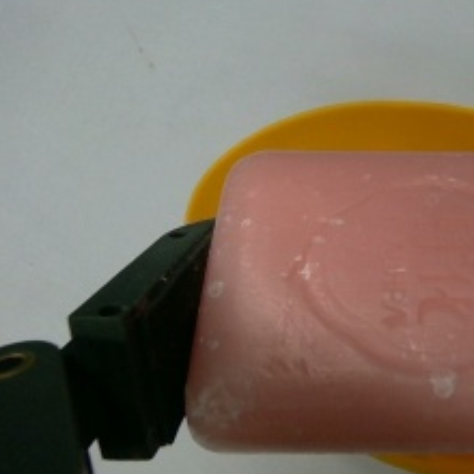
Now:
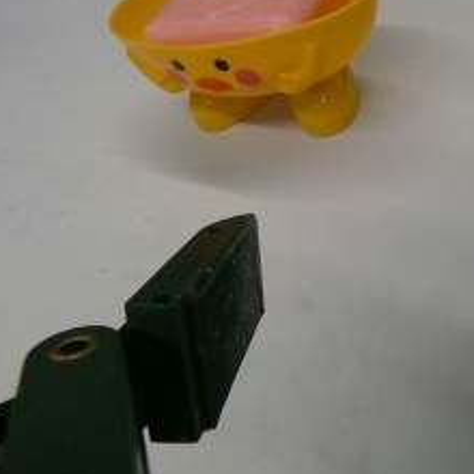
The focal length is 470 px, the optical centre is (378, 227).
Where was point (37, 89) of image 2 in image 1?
[70, 162]
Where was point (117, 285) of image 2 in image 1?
out of view
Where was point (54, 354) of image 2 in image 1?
on the gripper
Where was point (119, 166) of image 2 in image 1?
hidden
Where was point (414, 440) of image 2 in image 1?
out of view
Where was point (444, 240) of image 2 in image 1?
out of view
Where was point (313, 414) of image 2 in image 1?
out of view
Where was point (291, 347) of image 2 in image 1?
out of view
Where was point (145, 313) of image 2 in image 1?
on the gripper
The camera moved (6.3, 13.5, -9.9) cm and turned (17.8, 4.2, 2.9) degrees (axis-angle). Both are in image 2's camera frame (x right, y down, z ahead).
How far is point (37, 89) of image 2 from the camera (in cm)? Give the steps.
Match in image 1: (70, 162)
Lens distortion: small
Without the rotation = (70, 162) rotated by (-17.8, -4.2, -2.9) degrees = (15, 328)
Parallax in y = 328 - 89 = 239 px
Pixels from centre = 328 - 227 = 101 px
Depth = (focal length · move down - pixels from centre · move ahead) / parallax = (470 · 13.5 - 101 · (-9.9)) / 239 = (6345 - (-999.9)) / 239 = 7344.9 / 239 = 30.7 cm
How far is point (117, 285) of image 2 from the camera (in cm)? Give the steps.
Match in image 1: out of view, so can't triangulate
Depth ≈ 19.2 cm
